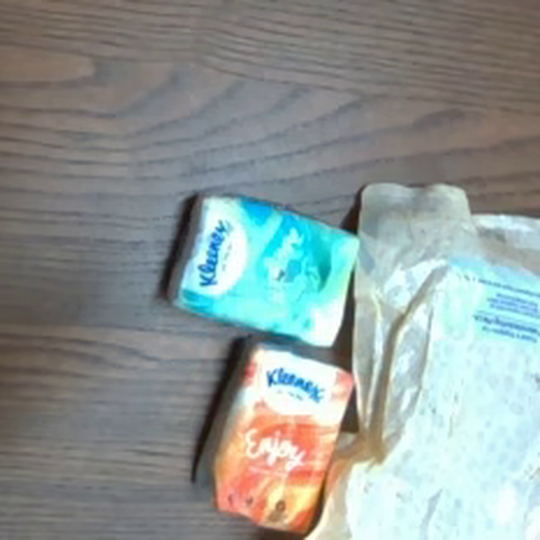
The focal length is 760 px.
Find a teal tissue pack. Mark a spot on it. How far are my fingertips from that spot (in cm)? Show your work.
Where the fingertips would meet: at (187, 507), depth ≈ 9.5 cm
Teal tissue pack: at (265, 265), depth ≈ 32.8 cm
Ahead = object depth − fingertip depth = 32.8 − 9.5 = 23.3 cm
Right of the fingertips ≈ 3.1 cm
Down from the fingertips ≈ -2.3 cm
Straight-line distance = √(ahead² + right² + down²) = √(23.3² + 3.1² + (-2.3)²) = 23.6 cm
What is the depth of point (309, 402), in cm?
33.5
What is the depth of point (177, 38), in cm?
34.9
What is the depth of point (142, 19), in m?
0.346
